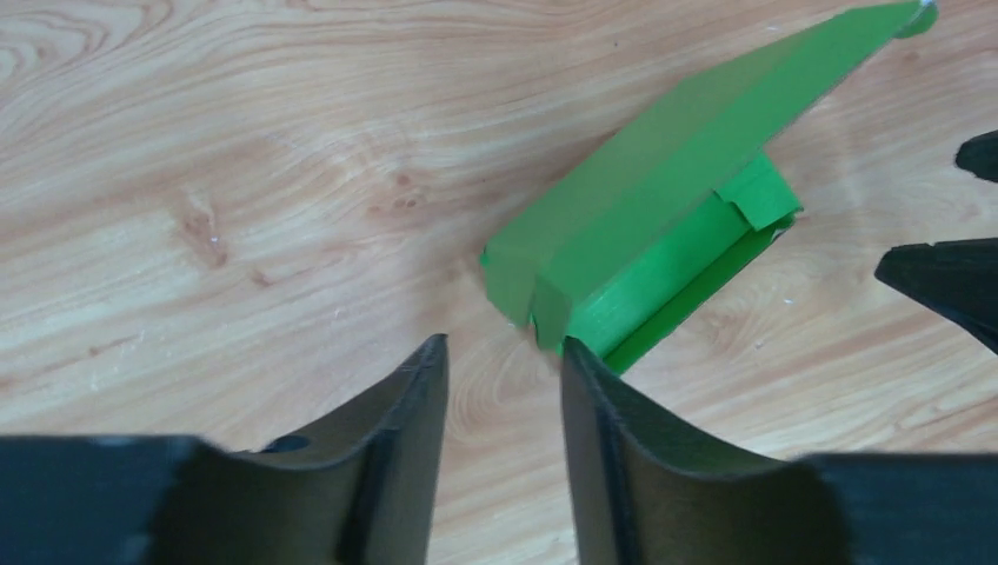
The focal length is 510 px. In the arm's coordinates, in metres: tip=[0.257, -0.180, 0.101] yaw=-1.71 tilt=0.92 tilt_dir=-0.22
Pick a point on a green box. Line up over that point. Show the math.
Green box: pixel (670, 208)
Where the gripper would land: (481, 327)
Gap right in the image ≈ 0.043 m
Gap up in the image ≈ 0.039 m
Image right, in the arm's axes = (cos(yaw), sin(yaw)) = (cos(-1.71), sin(-1.71)) = (-0.139, -0.990)
Image up, in the arm's axes = (-sin(yaw), cos(yaw)) = (0.990, -0.139)
Move = gap right * image right + gap up * image up = 0.043 * (-0.139, -0.990) + 0.039 * (0.990, -0.139) = (0.033, -0.048) m
Goal = tip + move = (0.257, -0.180) + (0.033, -0.048) = (0.290, -0.228) m
Distance to move = sqrt(0.033^2 + (-0.048)^2) = 0.058 m
Lined up before moving (within 0.02 m)? 0.058 >= 0.02, so no
